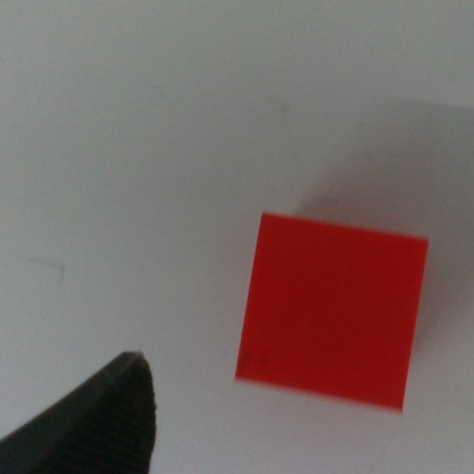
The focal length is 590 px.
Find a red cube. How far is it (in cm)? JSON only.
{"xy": [332, 312], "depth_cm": 16.9}
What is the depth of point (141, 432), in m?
0.11
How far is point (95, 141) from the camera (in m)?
0.23
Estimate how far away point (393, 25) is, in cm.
22.0
